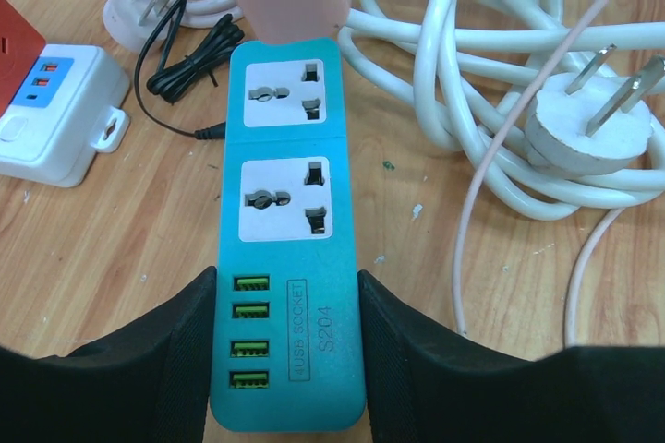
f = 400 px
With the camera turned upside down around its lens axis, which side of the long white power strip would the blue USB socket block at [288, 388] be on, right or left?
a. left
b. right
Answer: a
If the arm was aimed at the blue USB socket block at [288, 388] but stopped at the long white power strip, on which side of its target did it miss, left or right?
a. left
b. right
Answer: a
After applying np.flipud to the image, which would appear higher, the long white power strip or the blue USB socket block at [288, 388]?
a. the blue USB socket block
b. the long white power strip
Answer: a
